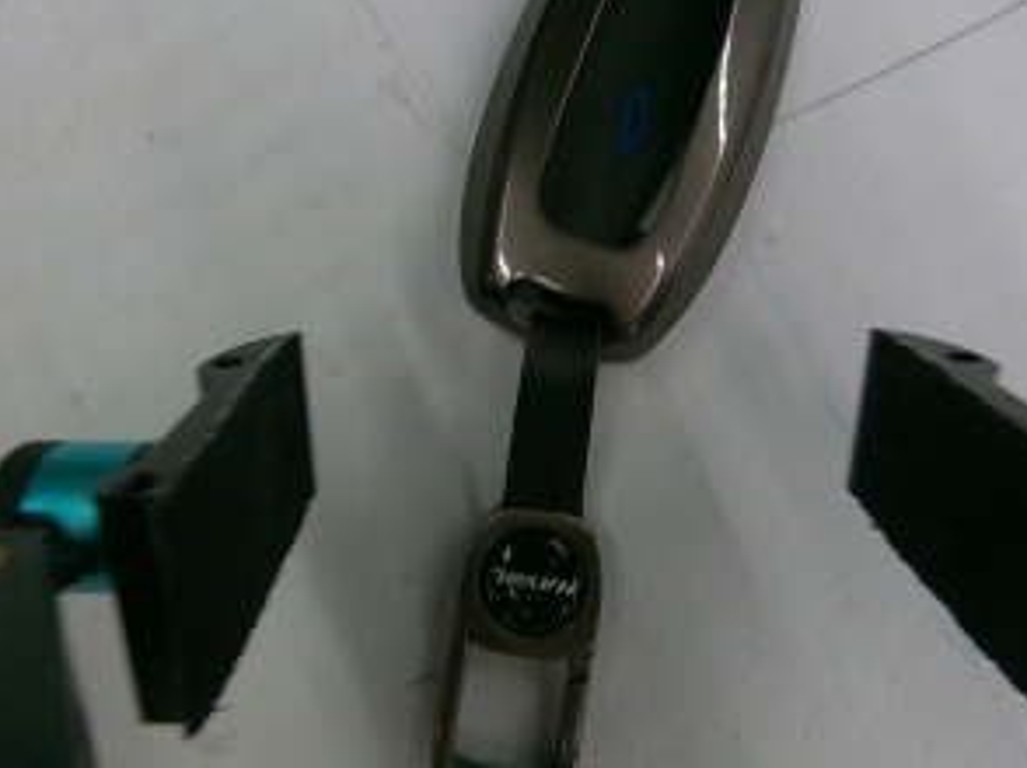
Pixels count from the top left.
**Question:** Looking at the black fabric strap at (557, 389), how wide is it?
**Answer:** 11 millimetres.

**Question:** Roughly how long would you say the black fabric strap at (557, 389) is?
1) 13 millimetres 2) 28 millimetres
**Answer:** 2)

